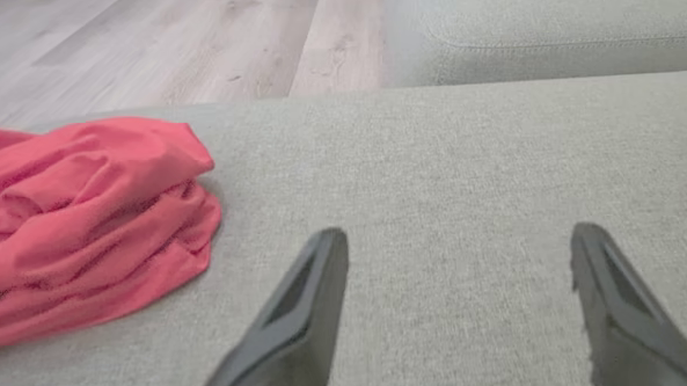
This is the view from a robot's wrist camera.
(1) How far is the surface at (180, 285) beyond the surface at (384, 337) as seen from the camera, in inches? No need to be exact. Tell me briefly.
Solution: About 2 in.
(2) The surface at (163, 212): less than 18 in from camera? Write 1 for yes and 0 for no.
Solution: 1
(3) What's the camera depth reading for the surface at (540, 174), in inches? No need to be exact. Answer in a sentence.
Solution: The surface at (540, 174) sits about 12 in away.
